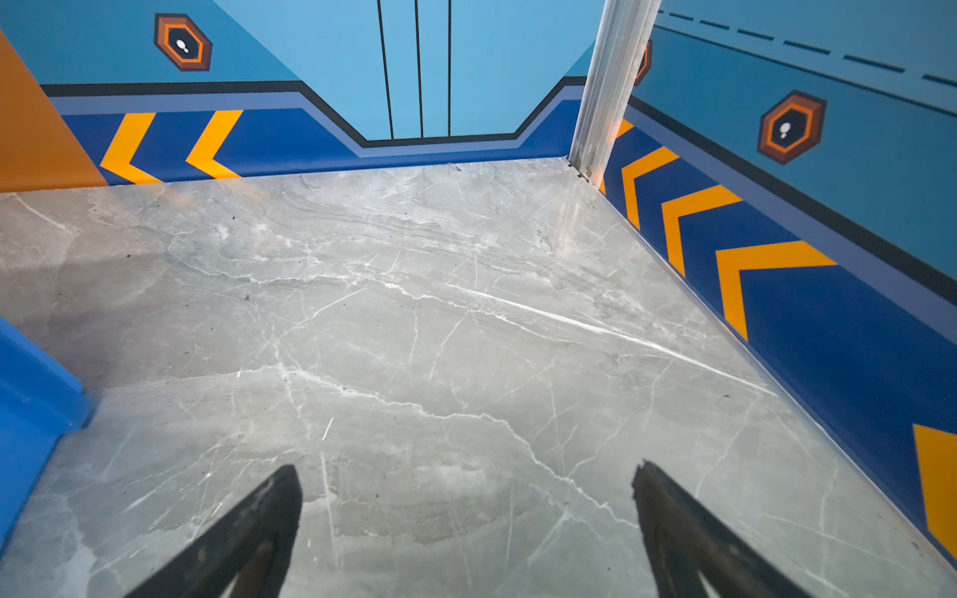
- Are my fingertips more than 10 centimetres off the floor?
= No
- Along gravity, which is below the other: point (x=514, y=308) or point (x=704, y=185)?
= point (x=514, y=308)
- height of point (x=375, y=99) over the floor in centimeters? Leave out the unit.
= 5.9
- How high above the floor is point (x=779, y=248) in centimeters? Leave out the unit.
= 3.2
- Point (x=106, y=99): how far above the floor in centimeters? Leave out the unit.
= 6.5
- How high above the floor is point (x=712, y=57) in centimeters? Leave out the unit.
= 12.6
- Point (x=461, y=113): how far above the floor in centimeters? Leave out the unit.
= 4.1
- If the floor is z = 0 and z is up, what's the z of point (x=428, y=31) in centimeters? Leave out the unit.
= 12.0
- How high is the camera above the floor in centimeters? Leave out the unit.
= 18.4
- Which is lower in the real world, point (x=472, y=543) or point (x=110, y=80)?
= point (x=472, y=543)
